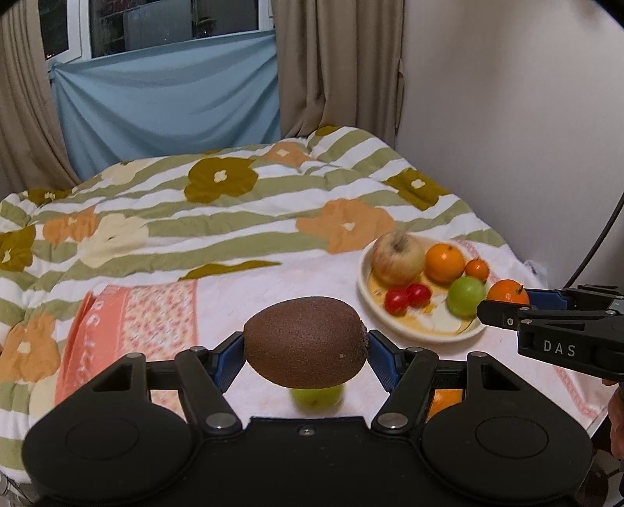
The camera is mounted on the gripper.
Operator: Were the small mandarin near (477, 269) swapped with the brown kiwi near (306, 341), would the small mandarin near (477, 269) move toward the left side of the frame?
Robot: yes
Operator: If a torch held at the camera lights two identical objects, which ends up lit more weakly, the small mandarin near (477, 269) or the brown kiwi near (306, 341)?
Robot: the small mandarin
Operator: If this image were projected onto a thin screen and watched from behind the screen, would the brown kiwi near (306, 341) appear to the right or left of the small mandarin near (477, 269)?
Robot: right
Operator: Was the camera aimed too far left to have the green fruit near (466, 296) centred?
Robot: yes
